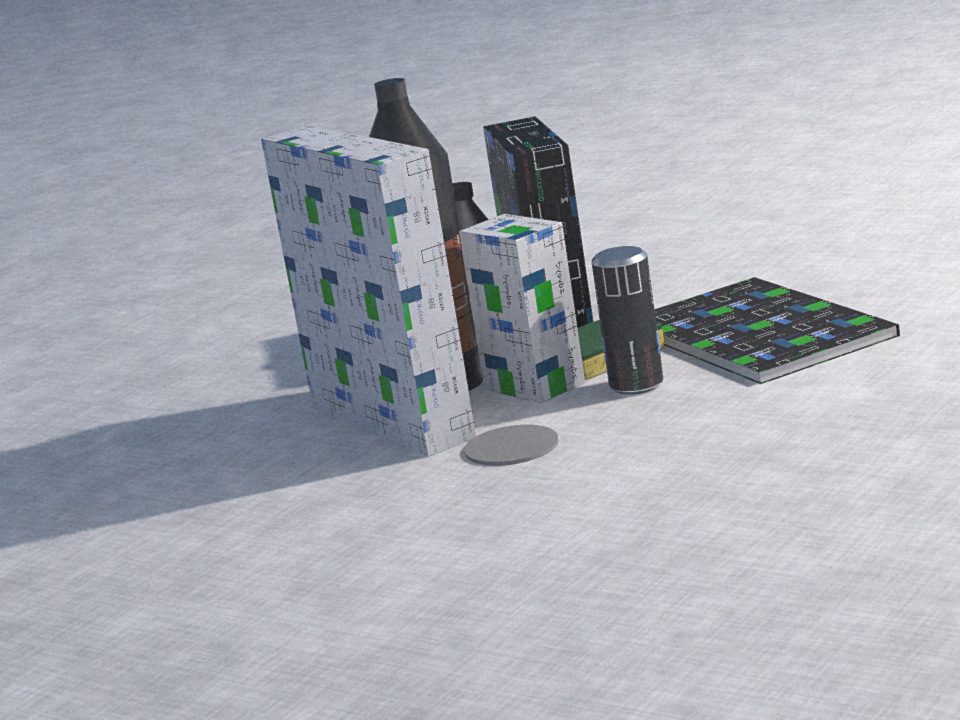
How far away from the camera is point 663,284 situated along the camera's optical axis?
2.26 m

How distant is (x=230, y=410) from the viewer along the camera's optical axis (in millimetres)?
2090

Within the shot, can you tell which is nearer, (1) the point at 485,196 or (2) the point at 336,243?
(2) the point at 336,243

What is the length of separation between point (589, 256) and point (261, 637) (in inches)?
36.90

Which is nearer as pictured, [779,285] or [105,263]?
[779,285]

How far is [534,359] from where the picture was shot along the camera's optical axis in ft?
6.42

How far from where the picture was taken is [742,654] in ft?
4.72

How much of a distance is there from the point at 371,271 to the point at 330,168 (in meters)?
0.10

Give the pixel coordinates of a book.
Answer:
[767,329]

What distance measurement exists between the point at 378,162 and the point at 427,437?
260mm

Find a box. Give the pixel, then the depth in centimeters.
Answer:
[522, 307], 194.3 centimeters

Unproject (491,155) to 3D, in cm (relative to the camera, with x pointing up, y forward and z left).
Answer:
(21.7, 218.4, -1.2)

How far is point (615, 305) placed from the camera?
1.92 metres

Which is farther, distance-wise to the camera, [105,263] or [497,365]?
[105,263]

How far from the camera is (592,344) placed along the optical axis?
6.650 ft

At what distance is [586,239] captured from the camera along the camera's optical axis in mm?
2475

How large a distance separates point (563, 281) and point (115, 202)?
4.099 feet

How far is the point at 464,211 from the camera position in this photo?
2.13m

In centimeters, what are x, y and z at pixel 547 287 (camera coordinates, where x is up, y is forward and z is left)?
(6.9, 195.3, -6.4)
